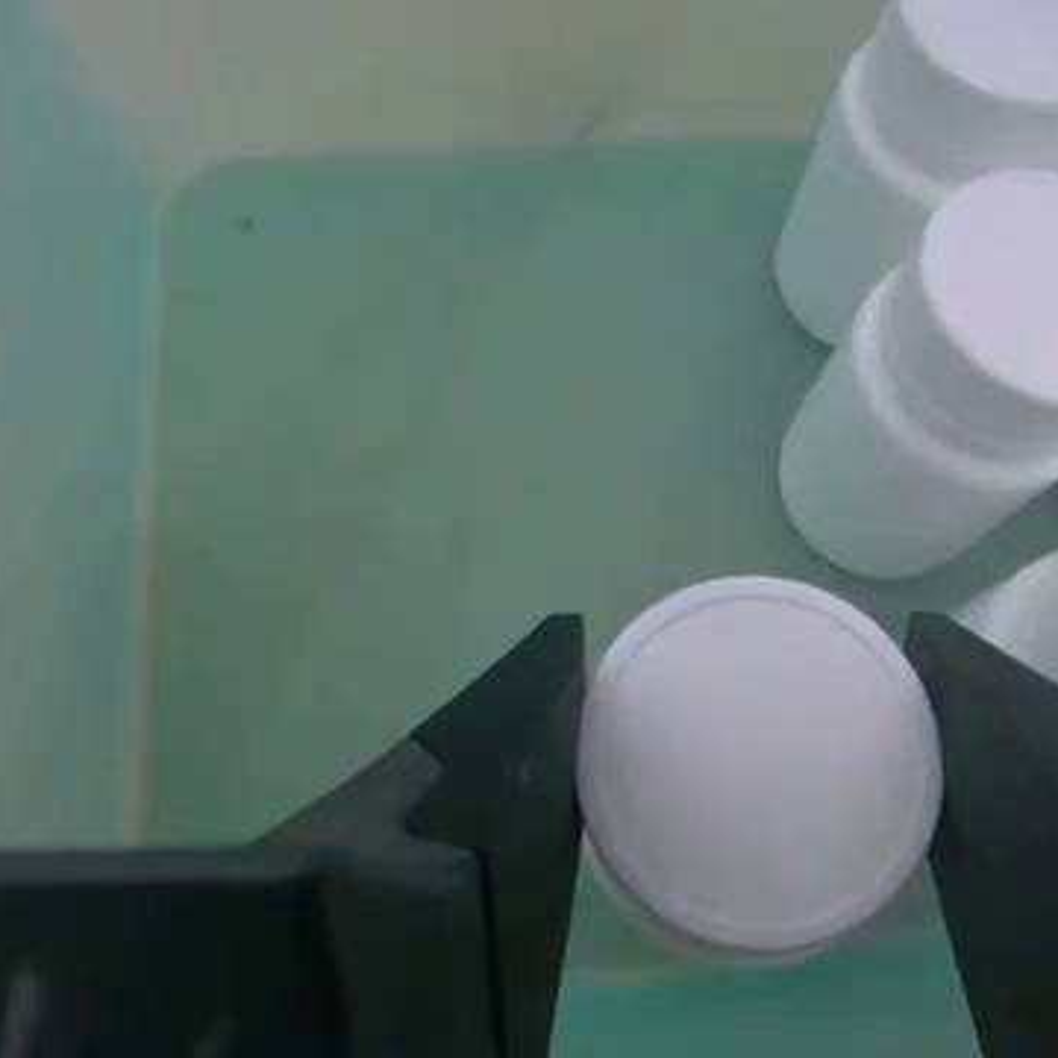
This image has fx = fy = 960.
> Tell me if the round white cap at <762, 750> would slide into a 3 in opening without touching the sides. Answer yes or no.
Yes
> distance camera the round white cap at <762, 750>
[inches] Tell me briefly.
Somewhere near 4 in.
